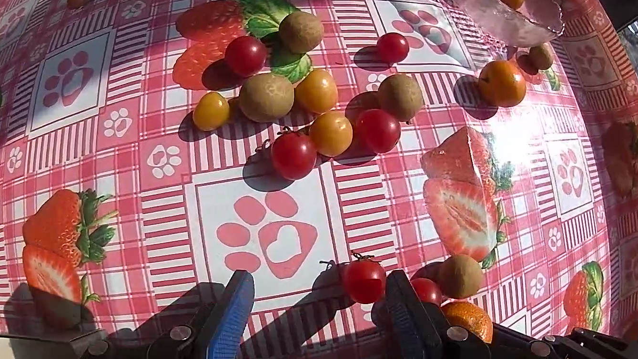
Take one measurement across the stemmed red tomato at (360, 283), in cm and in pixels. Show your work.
Physical span ~ 2.1 cm
Edge pixels: (349, 296), (380, 264)
Apparent span = sqrt((380 - 349)**2 + (296 - 264)**2) = 45 px
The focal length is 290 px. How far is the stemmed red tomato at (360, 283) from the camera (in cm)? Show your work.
Distance from the camera = focal length * physical span / apparent span = 290 * 2.1 / 45 = 13.5 cm
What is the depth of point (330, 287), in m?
0.15
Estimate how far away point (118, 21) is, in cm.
14.7
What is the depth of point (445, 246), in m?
0.16
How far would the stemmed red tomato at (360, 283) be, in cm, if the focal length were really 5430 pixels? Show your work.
Distance from the camera = focal length * physical span / apparent span = 5430 * 2.1 / 45 = 253.4 cm
